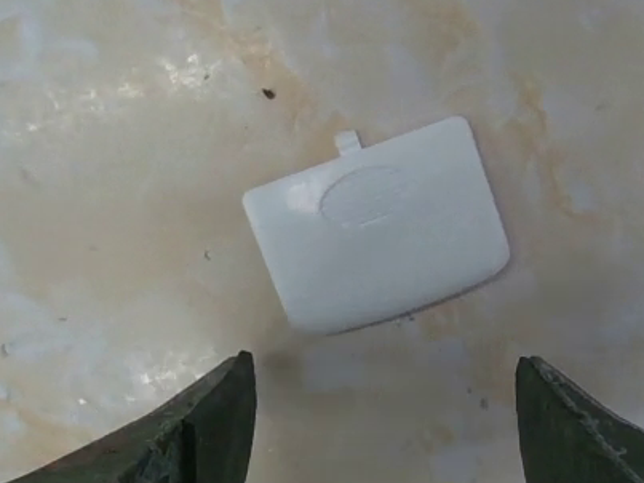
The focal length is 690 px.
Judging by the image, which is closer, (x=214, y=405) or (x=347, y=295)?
(x=214, y=405)

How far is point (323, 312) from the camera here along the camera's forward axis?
0.153m

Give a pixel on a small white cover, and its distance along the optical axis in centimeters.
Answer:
(376, 224), 14.7 centimeters

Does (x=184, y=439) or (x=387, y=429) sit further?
(x=387, y=429)

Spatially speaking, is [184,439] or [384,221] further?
[384,221]

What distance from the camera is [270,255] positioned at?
0.151 metres

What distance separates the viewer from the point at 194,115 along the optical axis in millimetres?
145

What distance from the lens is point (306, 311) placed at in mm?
153

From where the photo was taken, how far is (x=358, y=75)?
141 mm

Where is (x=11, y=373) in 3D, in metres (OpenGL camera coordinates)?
(-0.069, -0.030, -0.162)

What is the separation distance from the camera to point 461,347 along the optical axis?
154mm

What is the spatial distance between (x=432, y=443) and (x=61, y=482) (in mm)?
96

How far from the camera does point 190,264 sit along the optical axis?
0.153m

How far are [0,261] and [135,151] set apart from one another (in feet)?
0.127

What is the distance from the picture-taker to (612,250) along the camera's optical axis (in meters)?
0.146

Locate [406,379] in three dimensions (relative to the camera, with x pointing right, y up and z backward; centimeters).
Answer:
(2.0, -3.2, -15.7)

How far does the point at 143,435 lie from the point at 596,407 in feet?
0.236

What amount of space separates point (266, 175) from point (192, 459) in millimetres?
64
